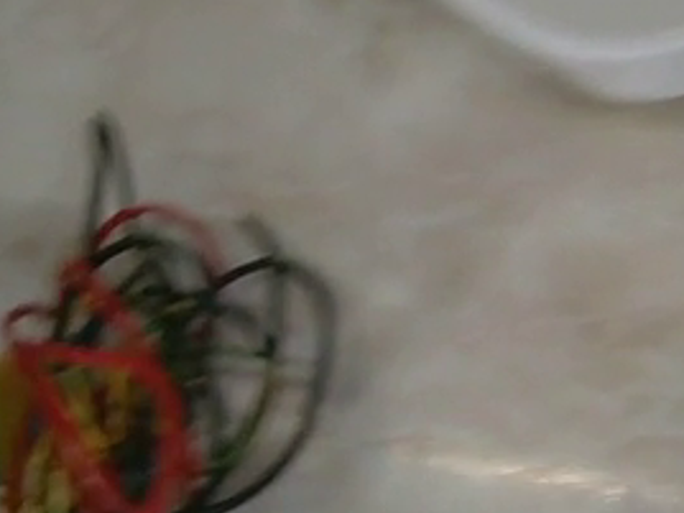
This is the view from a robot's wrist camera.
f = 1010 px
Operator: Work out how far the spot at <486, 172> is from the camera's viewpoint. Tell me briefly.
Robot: Estimated at 11.6 in.
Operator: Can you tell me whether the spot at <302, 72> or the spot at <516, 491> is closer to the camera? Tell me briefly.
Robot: The spot at <516, 491> is nearer.
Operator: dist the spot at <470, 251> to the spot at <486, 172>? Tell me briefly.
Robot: Close to 0.9 in.
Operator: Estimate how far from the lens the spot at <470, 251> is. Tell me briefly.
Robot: The camera is 11.4 in from the spot at <470, 251>.
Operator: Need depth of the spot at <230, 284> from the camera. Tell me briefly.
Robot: 12.4 in or so.
